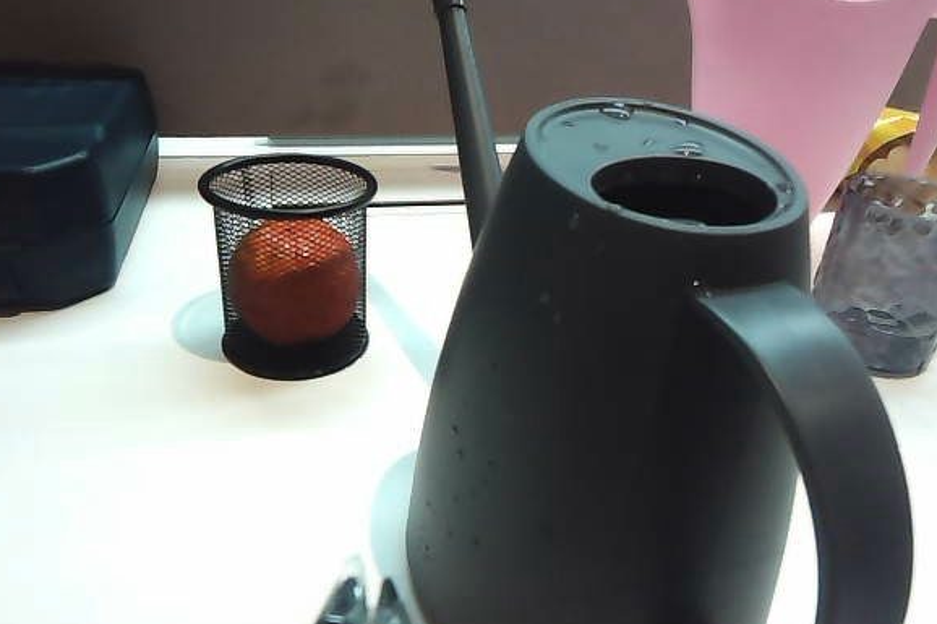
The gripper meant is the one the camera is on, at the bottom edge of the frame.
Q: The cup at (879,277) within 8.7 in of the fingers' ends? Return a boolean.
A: false
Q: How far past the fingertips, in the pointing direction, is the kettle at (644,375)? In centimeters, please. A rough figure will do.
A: 9 cm
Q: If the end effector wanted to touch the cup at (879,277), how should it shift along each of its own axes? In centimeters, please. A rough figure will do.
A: right by 25 cm, down by 10 cm and forward by 30 cm
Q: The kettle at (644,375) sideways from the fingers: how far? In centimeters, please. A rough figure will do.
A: right by 6 cm
